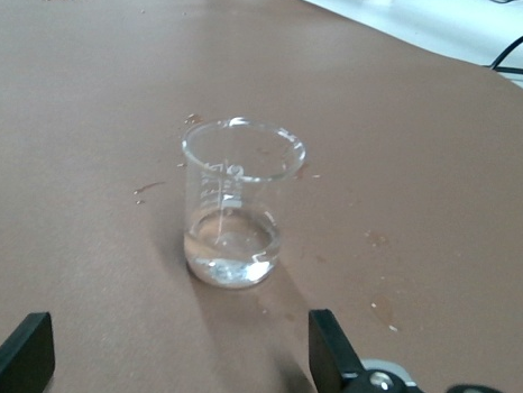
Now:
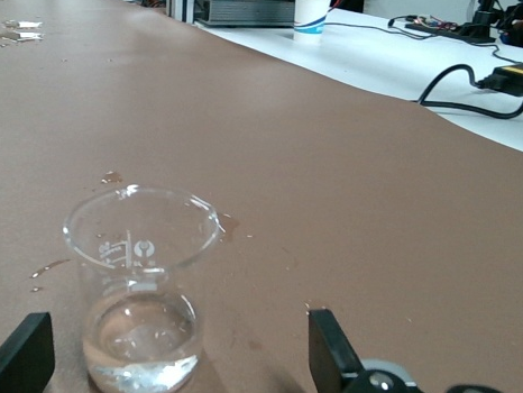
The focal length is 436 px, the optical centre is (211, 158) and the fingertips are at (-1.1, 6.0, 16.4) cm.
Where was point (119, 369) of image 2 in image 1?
[213, 261]
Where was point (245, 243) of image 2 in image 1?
[313, 181]
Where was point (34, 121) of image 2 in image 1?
[121, 67]
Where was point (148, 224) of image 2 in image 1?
[242, 150]
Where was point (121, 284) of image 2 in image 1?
[214, 199]
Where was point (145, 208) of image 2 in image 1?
[240, 137]
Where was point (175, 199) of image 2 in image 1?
[266, 131]
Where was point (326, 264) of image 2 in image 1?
[386, 205]
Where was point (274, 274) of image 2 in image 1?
[339, 208]
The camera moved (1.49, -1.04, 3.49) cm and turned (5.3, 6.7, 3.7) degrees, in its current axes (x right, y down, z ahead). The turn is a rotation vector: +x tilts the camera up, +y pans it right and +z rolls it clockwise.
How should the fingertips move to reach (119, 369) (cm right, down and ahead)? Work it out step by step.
Match in image 1: (213, 261)
Lens distortion: small
With the camera's turn undone = (213, 261) rotated by (-5.3, -6.7, -3.7) degrees = (169, 307)
Parallax in y = 307 - 369 = -62 px
Pixels from centre = 307 - 158 = 149 px
Depth = (focal length * move down - pixels from centre * move ahead) / parallax = (436 * (-1.04) - 149 * 3.49) / (-62) = (-453.44 - 520.01) / (-62) = -973.45 / (-62) = 15.7 cm
Right of the camera = (x - centre x) * depth / focal length = (119 - 211) * 15.7 / 436 = -3.3 cm
Down from the camera = (y - centre y) * depth / focal length = (369 - 158) * 15.7 / 436 = 7.6 cm
From the fingertips = (right, down, depth) - fingertips = (-3.3, 7.6, 15.7) - (-1.1, 6.0, 16.4) = (-2.2, 1.6, -0.7) cm
Would the fingertips close on that exact spot? maybe
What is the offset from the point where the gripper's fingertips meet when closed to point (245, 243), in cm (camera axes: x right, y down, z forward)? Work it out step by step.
Match in image 1: (313, 181)
Lens distortion: small
With the camera's turn undone = (313, 181) rotated by (-5.3, -6.7, -3.7) degrees = (264, 216)
Parallax in y = 216 - 243 = -27 px
Pixels from centre = 216 - 158 = 58 px
Depth = (focal length * move down - pixels from centre * move ahead) / parallax = (436 * (-1.04) - 58 * 3.49) / (-27) = (-453.44 - 202.42) / (-27) = -655.86 / (-27) = 24.3 cm
Right of the camera = (x - centre x) * depth / focal length = (245 - 211) * 24.3 / 436 = 1.9 cm
Down from the camera = (y - centre y) * depth / focal length = (243 - 158) * 24.3 / 436 = 4.7 cm
From the fingertips = (right, down, depth) - fingertips = (1.9, 4.7, 24.3) - (-1.1, 6.0, 16.4) = (3.0, -1.3, 7.9) cm
Would the fingertips close on that exact spot? no
